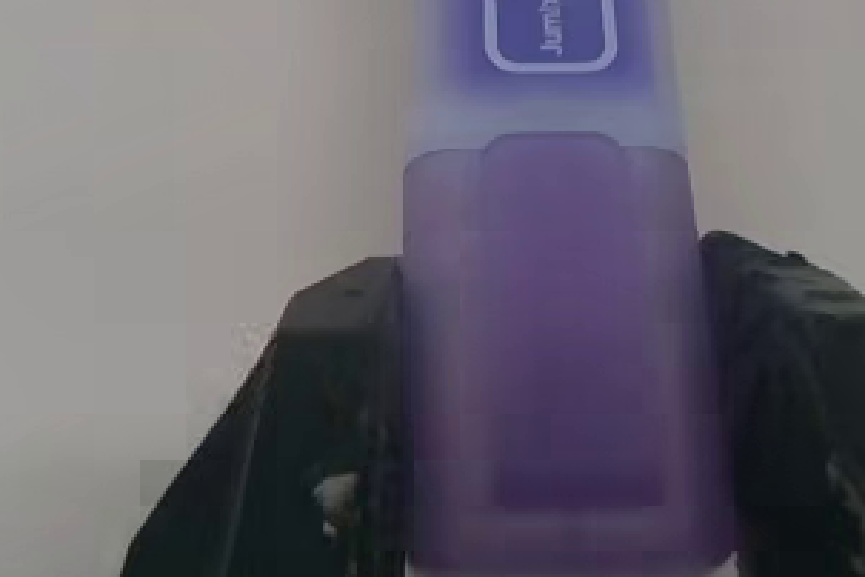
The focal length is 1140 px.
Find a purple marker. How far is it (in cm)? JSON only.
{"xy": [563, 415], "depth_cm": 8.4}
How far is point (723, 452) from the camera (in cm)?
8.5
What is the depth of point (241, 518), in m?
0.06
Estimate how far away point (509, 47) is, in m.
0.10
